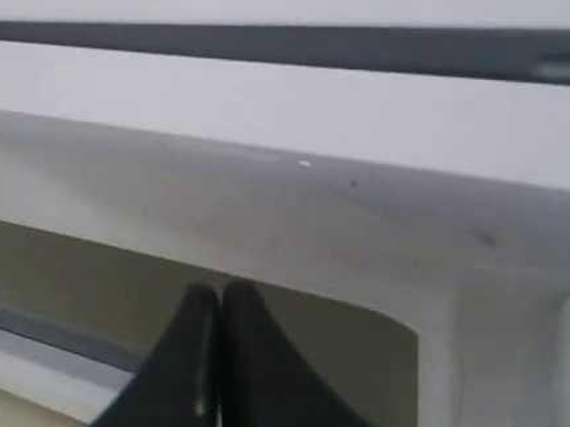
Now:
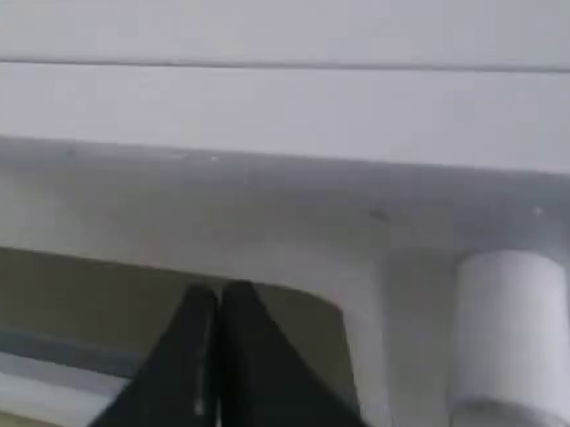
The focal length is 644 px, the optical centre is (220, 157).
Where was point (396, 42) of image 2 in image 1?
[517, 6]
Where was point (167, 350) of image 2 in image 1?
on the gripper
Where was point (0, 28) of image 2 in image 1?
out of view
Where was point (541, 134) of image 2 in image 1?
out of view
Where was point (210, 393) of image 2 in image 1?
on the gripper
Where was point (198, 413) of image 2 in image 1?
on the gripper
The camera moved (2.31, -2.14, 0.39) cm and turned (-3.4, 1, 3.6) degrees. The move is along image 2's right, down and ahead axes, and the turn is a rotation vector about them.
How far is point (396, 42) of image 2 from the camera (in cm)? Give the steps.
Same point in image 1: (517, 6)
Lens distortion: small
Corrected for the turn = (517, 6) rotated by (3.4, -1, -3.6) degrees = (497, -52)
Disparity in x = 497 − 396 = 101 px
Pixels from centre = 497 − 220 = 277 px
Depth = (focal length × move right − pixels from centre × move ahead) / disparity = (644 × 2.31 − 277 × 0.39) / 101 = (1487.64 − 108.03) / 101 = 1379.61 / 101 = 13.7 cm
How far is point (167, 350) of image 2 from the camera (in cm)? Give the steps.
Same point in image 1: it moves with the camera, so can't triangulate
Depth ≈ 9.0 cm
